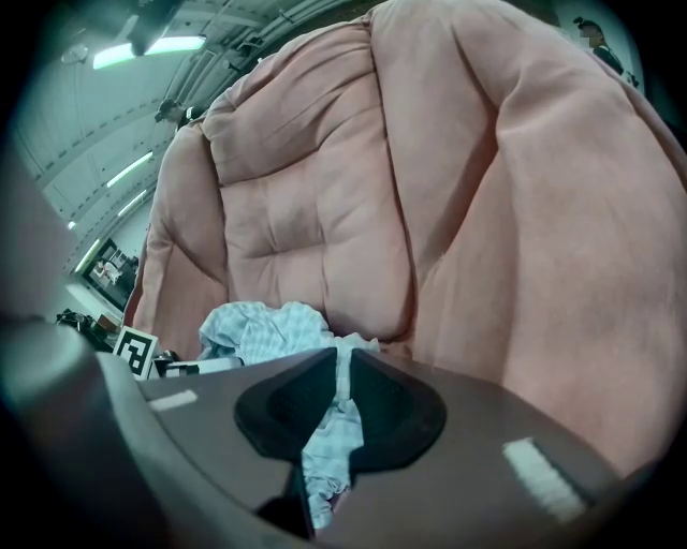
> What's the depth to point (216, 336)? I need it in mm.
Roughly 221 millimeters.
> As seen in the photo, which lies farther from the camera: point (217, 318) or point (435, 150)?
Point (217, 318).
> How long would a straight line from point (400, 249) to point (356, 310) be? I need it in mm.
Roughly 91 millimeters.
